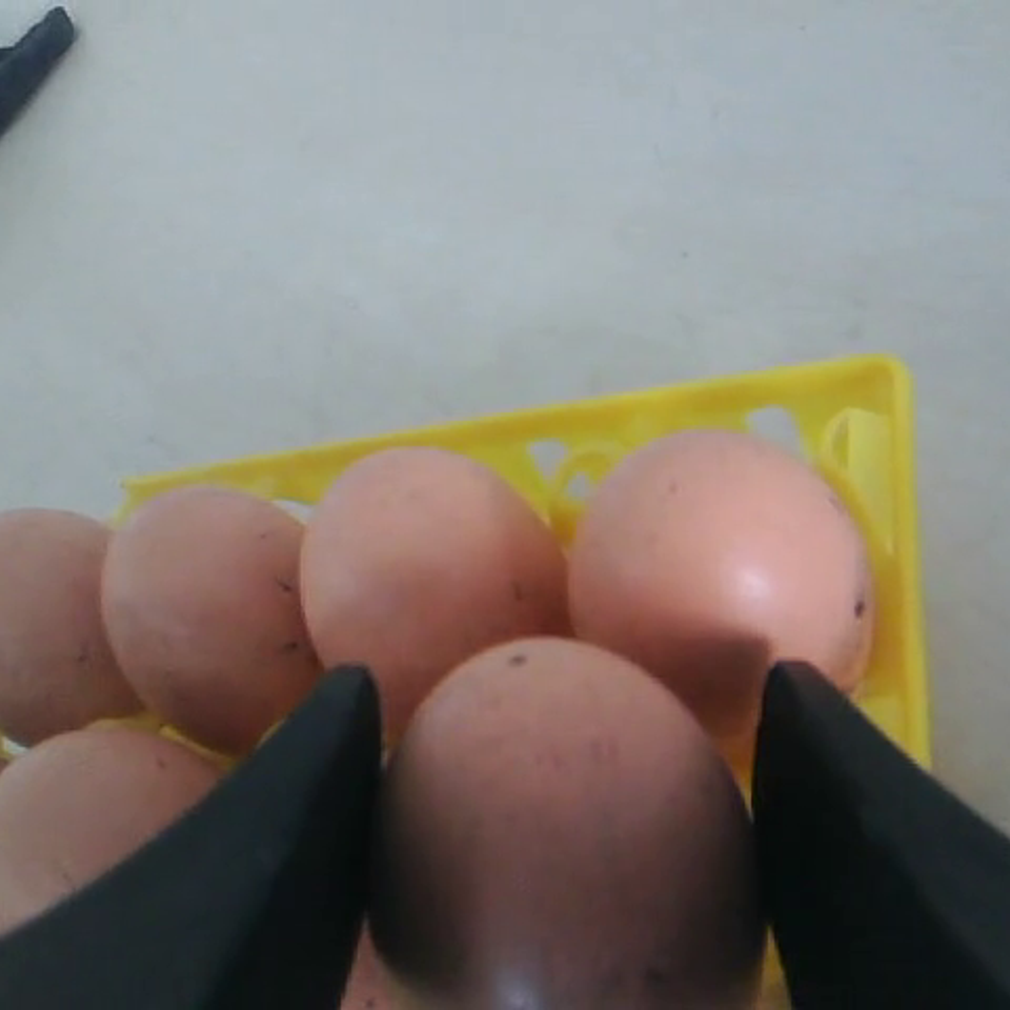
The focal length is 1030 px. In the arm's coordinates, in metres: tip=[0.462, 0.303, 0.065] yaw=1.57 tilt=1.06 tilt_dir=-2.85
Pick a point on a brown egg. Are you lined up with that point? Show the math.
Brown egg: at (562, 844)
Going straight down, the gripper lands at: (572, 737)
Offset right in the image ≈ 0.009 m
Offset up in the image ≈ -0.019 m
Image right, in the arm's axes = (cos(yaw), sin(yaw)) = (cos(1.57), sin(1.57)) = (0.001, 1.000)
Image up, in the arm's axes = (-sin(yaw), cos(yaw)) = (-1.000, 0.001)
Move = offset right × image right + offset up × image up = 0.009 × (0.001, 1.000) + (-0.019) × (-1.000, 0.001) = (0.019, 0.009) m
Goal = tip + move = (0.462, 0.303) + (0.019, 0.009) = (0.481, 0.312) m
Distance to move = √(0.019² + 0.009²) = 0.021 m
Lined up (within 0.02 m)? 0.021 ≥ 0.02, so no
